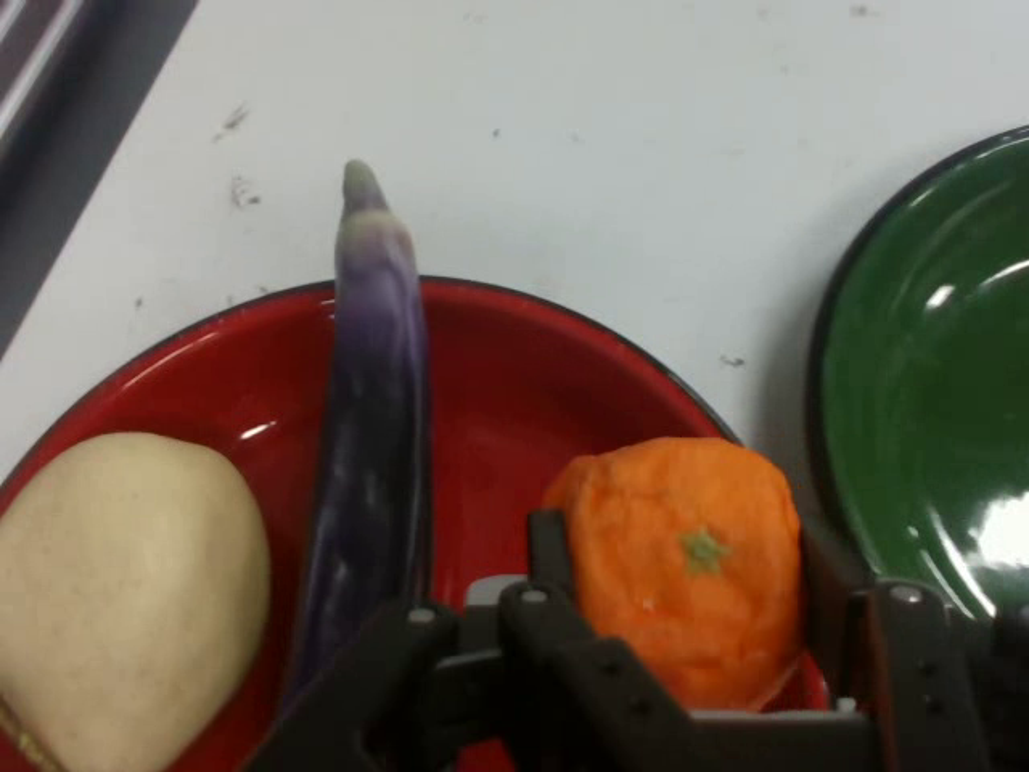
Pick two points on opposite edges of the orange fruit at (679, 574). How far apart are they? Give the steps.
True size ≈ 3.7 cm
Opposite edges: (575, 577), (800, 571)
Size in pixels = √((800 - 575)² + (577 - 571)²) = 225 px
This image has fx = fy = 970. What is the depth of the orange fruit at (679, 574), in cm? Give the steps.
Depth = focal length × true size / size in pixels = 970 × 3.7 / 225 = 16.0 cm
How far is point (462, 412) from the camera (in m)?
0.311
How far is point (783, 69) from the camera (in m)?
0.367
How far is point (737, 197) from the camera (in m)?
0.345
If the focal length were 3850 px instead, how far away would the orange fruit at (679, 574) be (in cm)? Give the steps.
Depth = focal length × true size / size in pixels = 3850 × 3.7 / 225 = 63.3 cm
